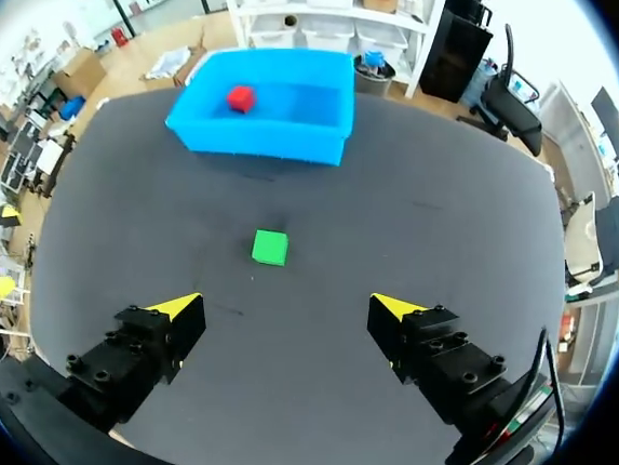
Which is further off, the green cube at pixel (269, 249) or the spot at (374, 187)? the spot at (374, 187)
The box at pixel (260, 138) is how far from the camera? 0.242 m
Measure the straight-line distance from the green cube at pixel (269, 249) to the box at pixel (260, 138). 0.126 m
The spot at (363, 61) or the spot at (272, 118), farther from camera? the spot at (363, 61)
